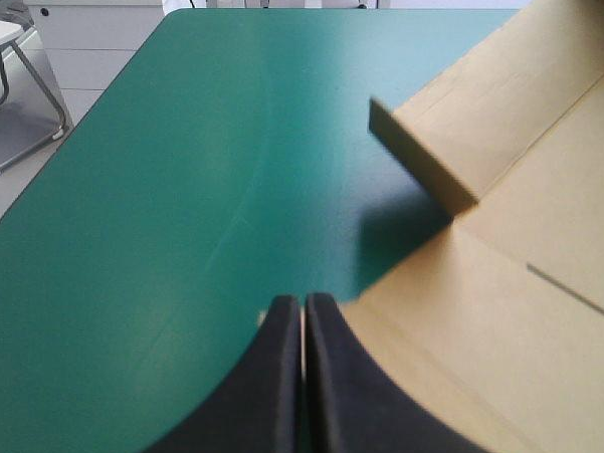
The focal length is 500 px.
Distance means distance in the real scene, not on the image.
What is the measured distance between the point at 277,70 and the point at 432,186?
29.2 centimetres

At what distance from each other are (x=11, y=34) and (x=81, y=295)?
5.243ft

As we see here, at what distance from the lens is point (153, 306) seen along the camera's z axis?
325mm

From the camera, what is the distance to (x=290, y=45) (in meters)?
0.61

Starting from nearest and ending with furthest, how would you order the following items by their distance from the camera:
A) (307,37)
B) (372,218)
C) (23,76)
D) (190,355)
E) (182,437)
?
(182,437), (190,355), (372,218), (307,37), (23,76)

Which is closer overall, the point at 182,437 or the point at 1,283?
the point at 182,437

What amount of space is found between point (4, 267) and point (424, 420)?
1.187 ft

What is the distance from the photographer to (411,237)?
1.193 feet

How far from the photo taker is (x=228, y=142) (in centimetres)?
45.9

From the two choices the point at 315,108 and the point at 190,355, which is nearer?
the point at 190,355

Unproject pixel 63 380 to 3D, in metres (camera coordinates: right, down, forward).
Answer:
(-0.136, 0.087, 0.290)

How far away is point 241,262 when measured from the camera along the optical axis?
350 millimetres

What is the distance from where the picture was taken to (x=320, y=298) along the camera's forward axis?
11.4 centimetres

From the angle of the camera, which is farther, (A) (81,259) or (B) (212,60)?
(B) (212,60)

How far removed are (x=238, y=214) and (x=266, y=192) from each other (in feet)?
0.11

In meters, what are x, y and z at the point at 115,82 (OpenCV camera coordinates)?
(-0.208, -0.160, 0.547)

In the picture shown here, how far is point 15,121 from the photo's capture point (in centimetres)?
184.7

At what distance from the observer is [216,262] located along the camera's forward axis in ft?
1.15

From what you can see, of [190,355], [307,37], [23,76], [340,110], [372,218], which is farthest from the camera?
[23,76]

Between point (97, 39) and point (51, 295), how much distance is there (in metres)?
1.25

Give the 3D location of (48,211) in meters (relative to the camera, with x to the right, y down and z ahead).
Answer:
(-0.200, -0.012, 0.395)

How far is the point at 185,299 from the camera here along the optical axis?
0.33m

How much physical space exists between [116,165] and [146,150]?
1.21 inches
